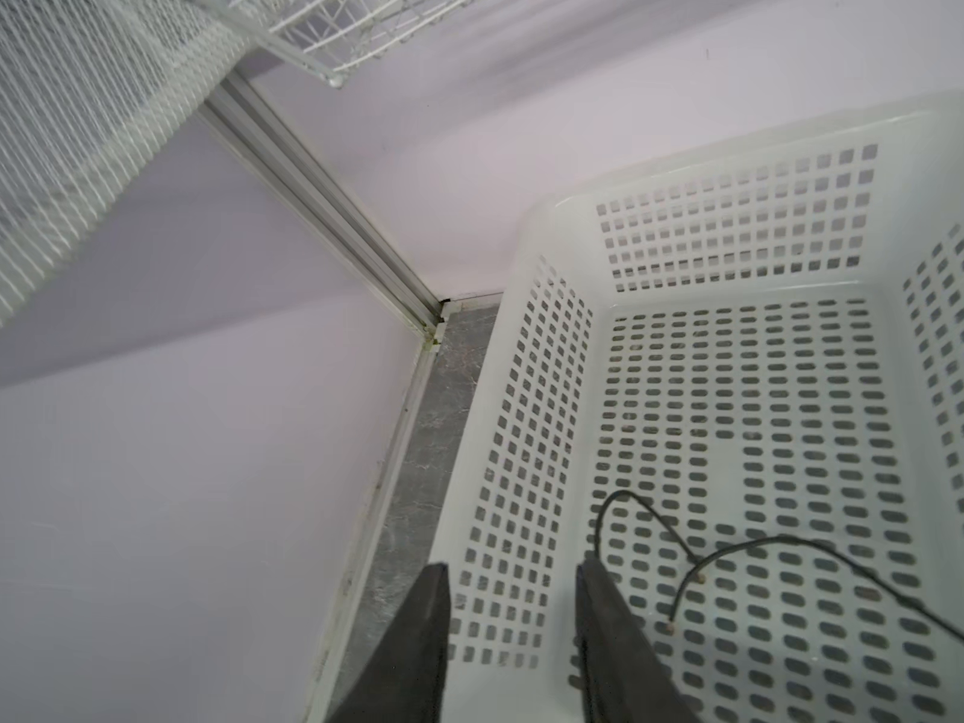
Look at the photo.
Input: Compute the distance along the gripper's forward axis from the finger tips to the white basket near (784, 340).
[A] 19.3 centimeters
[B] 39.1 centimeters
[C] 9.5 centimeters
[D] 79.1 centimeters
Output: A
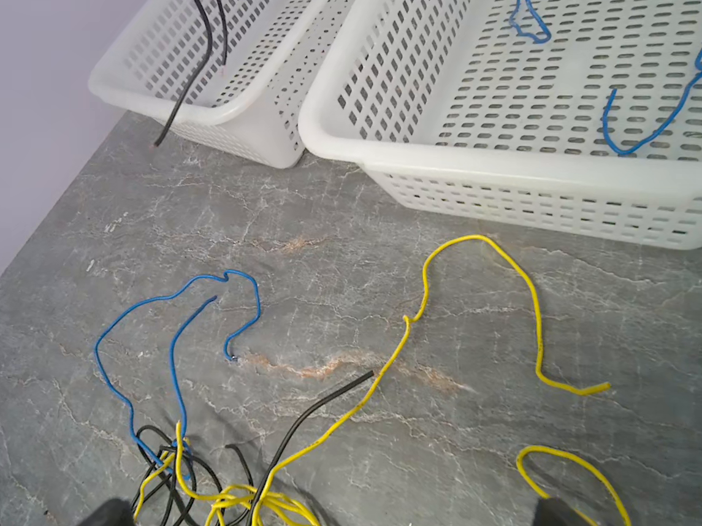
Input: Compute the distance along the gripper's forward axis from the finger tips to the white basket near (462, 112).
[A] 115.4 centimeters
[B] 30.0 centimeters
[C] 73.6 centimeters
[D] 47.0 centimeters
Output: B
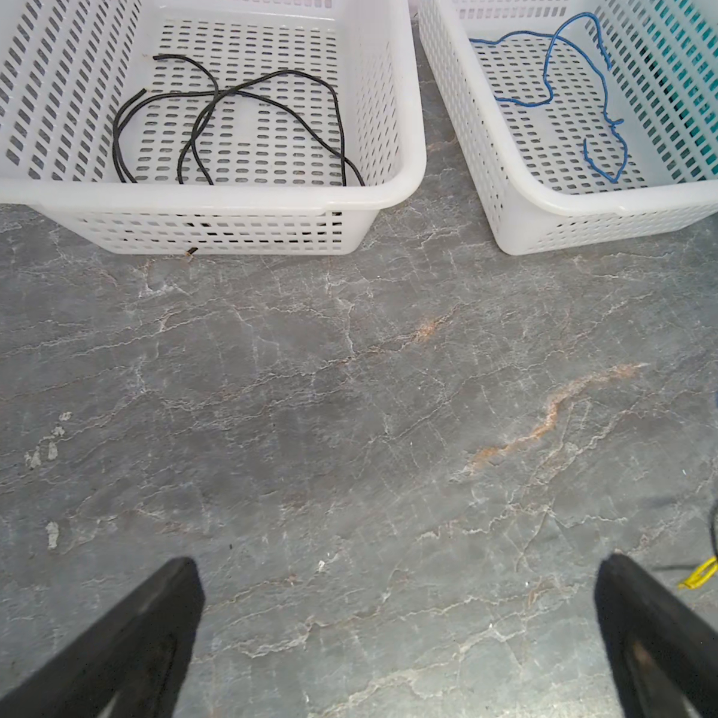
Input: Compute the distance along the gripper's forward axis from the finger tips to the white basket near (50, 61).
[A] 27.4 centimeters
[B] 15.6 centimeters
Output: A
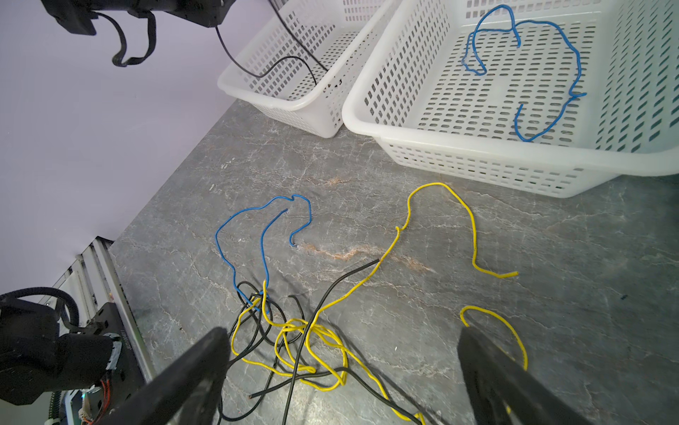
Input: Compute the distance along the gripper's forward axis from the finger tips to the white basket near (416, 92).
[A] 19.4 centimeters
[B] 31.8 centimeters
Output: B
